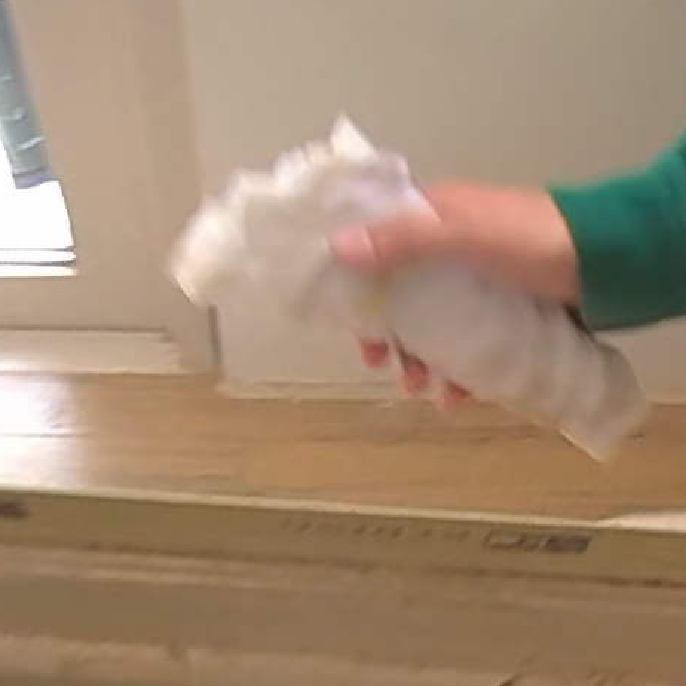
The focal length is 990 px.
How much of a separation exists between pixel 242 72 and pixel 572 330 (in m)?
0.64

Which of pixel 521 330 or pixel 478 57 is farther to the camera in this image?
pixel 478 57

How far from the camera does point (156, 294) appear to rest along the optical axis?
1.06 m

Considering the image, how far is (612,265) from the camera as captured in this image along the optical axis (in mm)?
376

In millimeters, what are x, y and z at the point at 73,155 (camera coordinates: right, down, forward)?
(-264, -184, 950)

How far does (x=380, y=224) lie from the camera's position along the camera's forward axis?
1.266ft

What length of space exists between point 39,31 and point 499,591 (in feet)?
2.16

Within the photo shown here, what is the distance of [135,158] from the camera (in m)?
0.98

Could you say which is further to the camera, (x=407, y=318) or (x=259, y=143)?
(x=259, y=143)

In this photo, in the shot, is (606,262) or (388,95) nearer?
(606,262)

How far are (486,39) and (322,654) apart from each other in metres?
0.80

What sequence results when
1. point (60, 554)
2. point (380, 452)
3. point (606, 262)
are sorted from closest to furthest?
1. point (606, 262)
2. point (60, 554)
3. point (380, 452)

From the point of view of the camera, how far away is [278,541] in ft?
1.39

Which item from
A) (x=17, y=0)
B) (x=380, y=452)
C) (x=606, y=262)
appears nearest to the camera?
(x=606, y=262)

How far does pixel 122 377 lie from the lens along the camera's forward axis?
103.2 cm

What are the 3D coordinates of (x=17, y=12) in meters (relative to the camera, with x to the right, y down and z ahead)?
(-0.280, -0.284, 0.825)

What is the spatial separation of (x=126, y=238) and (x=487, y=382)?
2.250 ft

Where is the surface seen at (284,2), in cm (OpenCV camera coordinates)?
(-5.4, -31.7, 91.0)

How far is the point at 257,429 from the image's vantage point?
1.00 m

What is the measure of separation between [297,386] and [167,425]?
0.455 feet

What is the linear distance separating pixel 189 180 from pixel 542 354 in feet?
2.25

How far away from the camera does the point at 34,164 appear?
0.94 meters

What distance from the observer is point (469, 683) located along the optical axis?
44.2 cm
